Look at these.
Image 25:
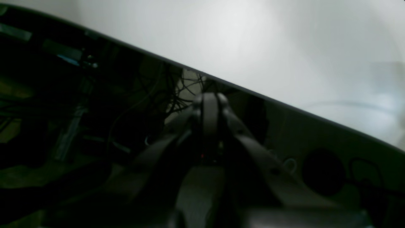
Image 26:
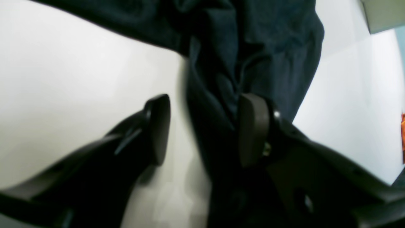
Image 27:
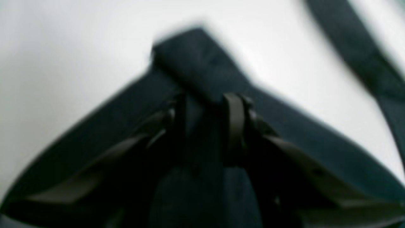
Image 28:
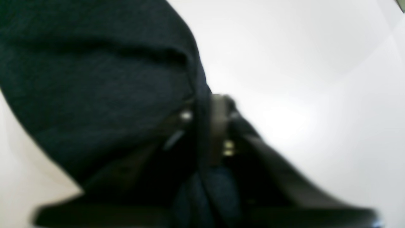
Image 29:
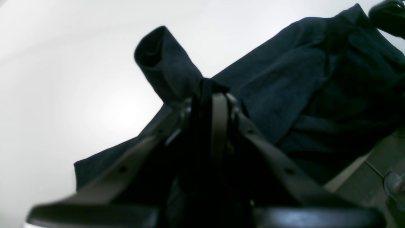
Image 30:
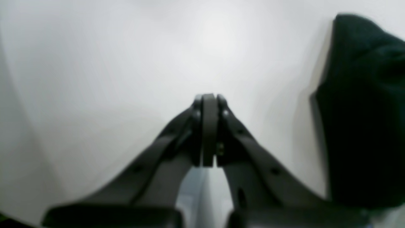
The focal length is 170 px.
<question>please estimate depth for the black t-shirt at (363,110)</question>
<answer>about 4.8 inches</answer>
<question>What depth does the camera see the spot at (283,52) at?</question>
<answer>about 5.9 inches</answer>
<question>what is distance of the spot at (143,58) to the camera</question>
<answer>about 5.4 inches</answer>
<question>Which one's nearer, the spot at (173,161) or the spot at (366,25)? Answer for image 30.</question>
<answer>the spot at (173,161)</answer>
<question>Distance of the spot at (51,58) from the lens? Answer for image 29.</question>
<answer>about 9.3 inches</answer>
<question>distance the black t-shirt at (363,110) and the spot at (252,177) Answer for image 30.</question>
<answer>about 4.5 inches</answer>
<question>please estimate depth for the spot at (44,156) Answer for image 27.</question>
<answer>about 3.7 inches</answer>
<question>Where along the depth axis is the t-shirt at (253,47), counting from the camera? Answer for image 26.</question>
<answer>about 6.4 inches</answer>
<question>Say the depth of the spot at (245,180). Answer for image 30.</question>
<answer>about 2.8 inches</answer>
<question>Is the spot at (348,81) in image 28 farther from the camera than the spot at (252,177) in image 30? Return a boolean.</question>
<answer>true</answer>
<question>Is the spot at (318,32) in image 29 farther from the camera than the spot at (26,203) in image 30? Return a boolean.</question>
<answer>true</answer>
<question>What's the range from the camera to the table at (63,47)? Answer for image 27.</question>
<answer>about 4.7 inches</answer>
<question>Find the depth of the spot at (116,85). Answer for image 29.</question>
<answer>about 8.8 inches</answer>
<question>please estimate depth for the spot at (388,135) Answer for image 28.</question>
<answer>about 5.9 inches</answer>
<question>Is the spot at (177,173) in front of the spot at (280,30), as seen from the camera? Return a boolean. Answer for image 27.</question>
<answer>true</answer>
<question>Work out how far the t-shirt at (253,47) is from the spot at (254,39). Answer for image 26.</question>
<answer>about 0.3 inches</answer>
